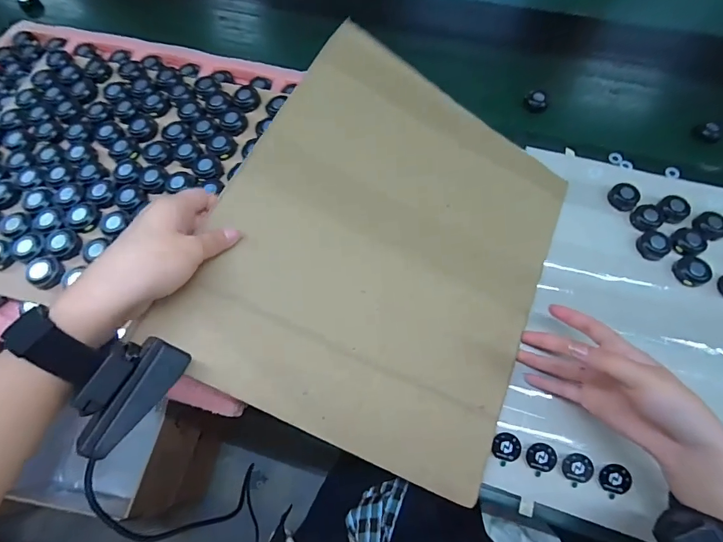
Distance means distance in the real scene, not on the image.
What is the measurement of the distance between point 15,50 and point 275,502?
103.7 cm

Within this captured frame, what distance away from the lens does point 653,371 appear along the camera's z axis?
274 millimetres

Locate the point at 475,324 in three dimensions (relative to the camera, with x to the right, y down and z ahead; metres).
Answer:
(0.105, 0.049, 0.359)

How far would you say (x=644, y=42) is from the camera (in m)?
1.090

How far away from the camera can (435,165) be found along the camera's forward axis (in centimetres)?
38.4

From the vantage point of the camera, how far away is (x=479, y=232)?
39.0cm

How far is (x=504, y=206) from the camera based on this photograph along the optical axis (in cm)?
40.0

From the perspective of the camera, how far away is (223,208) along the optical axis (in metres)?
0.299

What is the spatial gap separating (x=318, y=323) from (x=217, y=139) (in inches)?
9.26

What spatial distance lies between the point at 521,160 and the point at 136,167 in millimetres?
401

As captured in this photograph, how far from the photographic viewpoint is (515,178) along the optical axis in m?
0.406

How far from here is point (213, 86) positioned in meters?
0.444

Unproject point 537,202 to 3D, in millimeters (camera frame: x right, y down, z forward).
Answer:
(184, -71, 408)

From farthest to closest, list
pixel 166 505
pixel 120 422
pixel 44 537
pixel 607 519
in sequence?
1. pixel 44 537
2. pixel 166 505
3. pixel 607 519
4. pixel 120 422

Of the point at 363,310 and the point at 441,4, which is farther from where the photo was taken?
the point at 441,4

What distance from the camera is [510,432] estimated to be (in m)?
0.337

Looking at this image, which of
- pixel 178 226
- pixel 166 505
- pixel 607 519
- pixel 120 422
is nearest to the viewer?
pixel 120 422

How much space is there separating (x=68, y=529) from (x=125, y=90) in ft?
3.585

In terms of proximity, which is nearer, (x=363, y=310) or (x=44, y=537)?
(x=363, y=310)

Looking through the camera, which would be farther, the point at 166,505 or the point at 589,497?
the point at 166,505

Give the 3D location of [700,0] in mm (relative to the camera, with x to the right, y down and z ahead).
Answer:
(809, -646, 927)

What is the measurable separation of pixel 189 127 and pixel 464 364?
37.3 cm

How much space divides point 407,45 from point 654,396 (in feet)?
4.701
